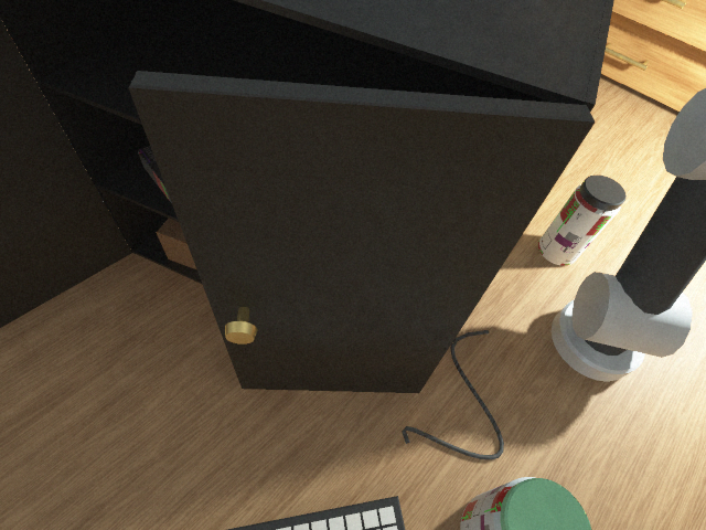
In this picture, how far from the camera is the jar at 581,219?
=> Approximately 632 millimetres.
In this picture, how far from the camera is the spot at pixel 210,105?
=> Approximately 213 millimetres.
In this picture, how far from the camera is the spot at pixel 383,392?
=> Approximately 572 millimetres.
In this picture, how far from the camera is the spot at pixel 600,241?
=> Approximately 763 millimetres.
